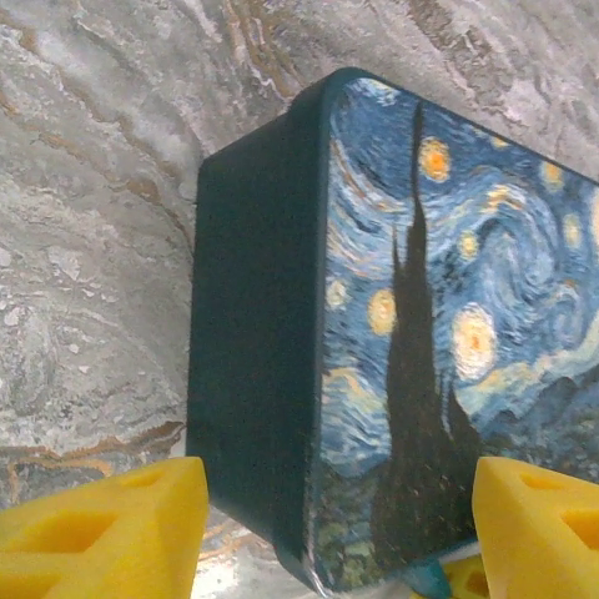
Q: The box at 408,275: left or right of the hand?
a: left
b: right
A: b: right
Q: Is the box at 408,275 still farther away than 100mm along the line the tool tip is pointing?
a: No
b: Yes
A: a: No
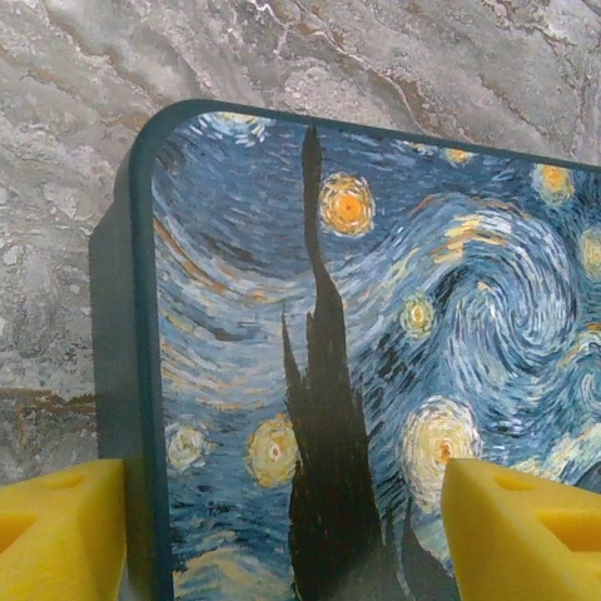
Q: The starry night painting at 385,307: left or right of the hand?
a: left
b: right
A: b: right
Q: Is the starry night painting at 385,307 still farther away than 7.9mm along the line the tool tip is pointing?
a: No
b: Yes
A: b: Yes
